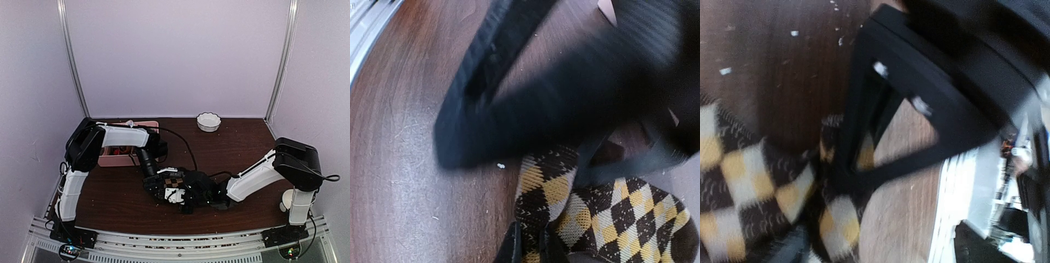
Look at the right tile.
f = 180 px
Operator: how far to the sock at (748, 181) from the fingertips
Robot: 7.4 cm.
